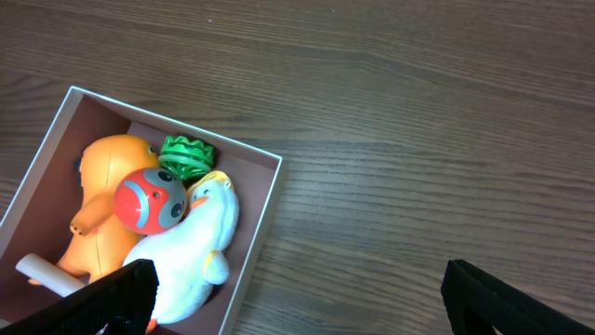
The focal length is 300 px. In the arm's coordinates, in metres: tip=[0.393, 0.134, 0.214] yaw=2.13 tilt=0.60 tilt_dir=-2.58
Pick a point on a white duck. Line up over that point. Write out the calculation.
White duck: pixel (182, 250)
Where the gripper would land: (296, 236)
Error right in the picture ~ -0.092 m
Error up in the picture ~ -0.007 m
Picture right, in the arm's axes = (cos(yaw), sin(yaw)) = (cos(2.13), sin(2.13)) = (-0.531, 0.848)
Picture up, in the arm's axes = (-sin(yaw), cos(yaw)) = (-0.848, -0.531)
Move = error right * picture right + error up * picture up = -0.092 * (-0.531, 0.848) + (-0.007) * (-0.848, -0.531) = (0.055, -0.074) m
Target = tip + move = (0.393, 0.134) + (0.055, -0.074) = (0.448, 0.060) m
Distance to move = sqrt(0.055**2 + (-0.074)**2) = 0.092 m
Already lined up (within 0.02 m)? 0.092 >= 0.02, so no
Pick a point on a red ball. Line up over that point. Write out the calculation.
Red ball: pixel (150, 198)
Where the gripper would land: (296, 236)
Error right in the picture ~ -0.116 m
Error up in the picture ~ 0.034 m
Picture right, in the arm's axes = (cos(yaw), sin(yaw)) = (cos(2.13), sin(2.13)) = (-0.531, 0.848)
Picture up, in the arm's axes = (-sin(yaw), cos(yaw)) = (-0.848, -0.531)
Move = error right * picture right + error up * picture up = -0.116 * (-0.531, 0.848) + 0.034 * (-0.848, -0.531) = (0.033, -0.116) m
Target = tip + move = (0.393, 0.134) + (0.033, -0.116) = (0.426, 0.018) m
Distance to move = sqrt(0.033**2 + (-0.116)**2) = 0.121 m
Already lined up (within 0.02 m)? 0.121 >= 0.02, so no
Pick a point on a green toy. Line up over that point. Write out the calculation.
Green toy: pixel (187, 158)
Where the gripper would land: (296, 236)
Error right in the picture ~ -0.102 m
Error up in the picture ~ 0.073 m
Picture right, in the arm's axes = (cos(yaw), sin(yaw)) = (cos(2.13), sin(2.13)) = (-0.531, 0.848)
Picture up, in the arm's axes = (-sin(yaw), cos(yaw)) = (-0.848, -0.531)
Move = error right * picture right + error up * picture up = -0.102 * (-0.531, 0.848) + 0.073 * (-0.848, -0.531) = (-0.008, -0.125) m
Target = tip + move = (0.393, 0.134) + (-0.008, -0.125) = (0.385, 0.009) m
Distance to move = sqrt((-0.008)**2 + (-0.125)**2) = 0.125 m
Already lined up (within 0.02 m)? 0.125 >= 0.02, so no
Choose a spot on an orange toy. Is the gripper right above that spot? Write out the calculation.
Orange toy: pixel (121, 154)
Where the gripper would land: (296, 236)
Error right in the picture ~ -0.157 m
Error up in the picture ~ 0.075 m
Picture right, in the arm's axes = (cos(yaw), sin(yaw)) = (cos(2.13), sin(2.13)) = (-0.531, 0.848)
Picture up, in the arm's axes = (-sin(yaw), cos(yaw)) = (-0.848, -0.531)
Move = error right * picture right + error up * picture up = -0.157 * (-0.531, 0.848) + 0.075 * (-0.848, -0.531) = (0.020, -0.173) m
Target = tip + move = (0.393, 0.134) + (0.020, -0.173) = (0.413, -0.039) m
Distance to move = sqrt(0.020**2 + (-0.173)**2) = 0.174 m
Lined up (within 0.02 m)? 0.174 >= 0.02, so no
